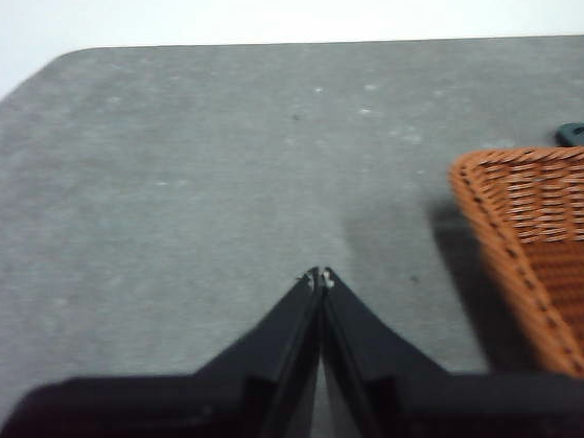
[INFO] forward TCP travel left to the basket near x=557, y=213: 17.3 centimeters.
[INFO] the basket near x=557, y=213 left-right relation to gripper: Right.
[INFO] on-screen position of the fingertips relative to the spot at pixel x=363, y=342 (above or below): Above.
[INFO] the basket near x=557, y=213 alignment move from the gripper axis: Right 15.6 centimeters / down 5.4 centimeters.
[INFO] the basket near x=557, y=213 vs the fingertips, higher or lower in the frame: Higher.
